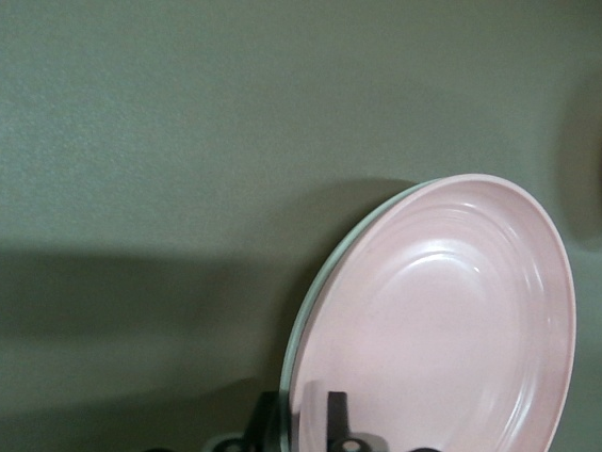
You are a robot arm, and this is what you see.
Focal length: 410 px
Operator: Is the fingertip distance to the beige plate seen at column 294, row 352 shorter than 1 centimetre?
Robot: no
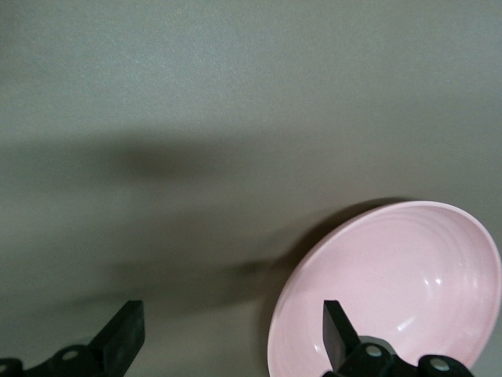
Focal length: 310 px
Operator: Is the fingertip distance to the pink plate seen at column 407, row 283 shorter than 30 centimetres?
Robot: yes
